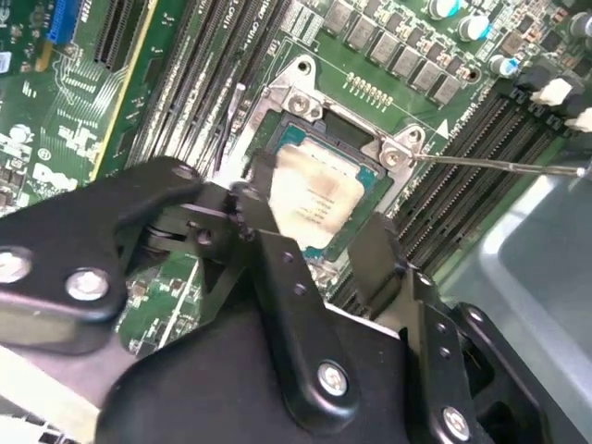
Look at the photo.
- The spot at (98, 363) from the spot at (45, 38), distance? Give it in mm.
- The spot at (98, 363) and the spot at (45, 38) sit about 130 mm from each other.
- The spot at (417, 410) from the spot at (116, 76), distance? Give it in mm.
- The spot at (417, 410) and the spot at (116, 76) sit about 157 mm from each other.
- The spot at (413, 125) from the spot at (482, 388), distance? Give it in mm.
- The spot at (413, 125) and the spot at (482, 388) sit about 106 mm from each other.
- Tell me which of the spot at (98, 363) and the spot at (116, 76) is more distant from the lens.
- Ranking the spot at (98, 363) and the spot at (116, 76) by depth, the farther comes out as the spot at (116, 76).
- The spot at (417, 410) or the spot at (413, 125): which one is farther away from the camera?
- Ranking the spot at (417, 410) and the spot at (413, 125) by depth, the farther comes out as the spot at (413, 125).
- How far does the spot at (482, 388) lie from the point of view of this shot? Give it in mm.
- Judging by eye, the spot at (482, 388) is 97 mm from the camera.
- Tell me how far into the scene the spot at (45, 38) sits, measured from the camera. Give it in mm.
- Seen from the camera, the spot at (45, 38) lies at a depth of 132 mm.
